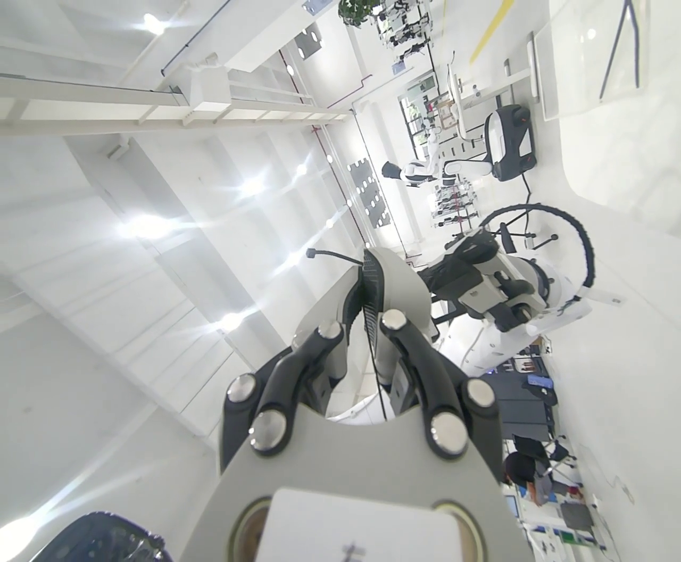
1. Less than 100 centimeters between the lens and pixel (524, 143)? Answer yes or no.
no
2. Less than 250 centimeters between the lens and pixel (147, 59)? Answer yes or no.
no
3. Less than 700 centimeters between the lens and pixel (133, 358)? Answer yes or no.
yes
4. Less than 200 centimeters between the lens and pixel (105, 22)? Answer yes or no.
no
